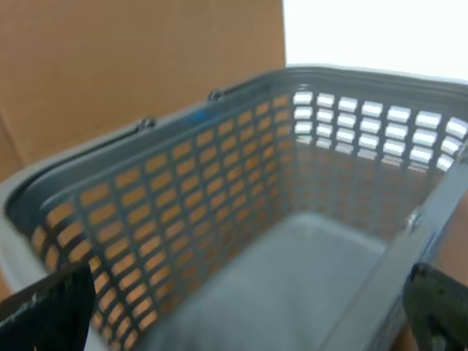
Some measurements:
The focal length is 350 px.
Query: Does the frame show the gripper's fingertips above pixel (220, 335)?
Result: yes
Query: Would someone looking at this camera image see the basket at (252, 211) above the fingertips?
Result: yes
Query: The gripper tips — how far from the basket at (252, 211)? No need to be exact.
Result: 44 cm
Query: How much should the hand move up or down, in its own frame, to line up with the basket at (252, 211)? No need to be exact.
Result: down: 23 cm
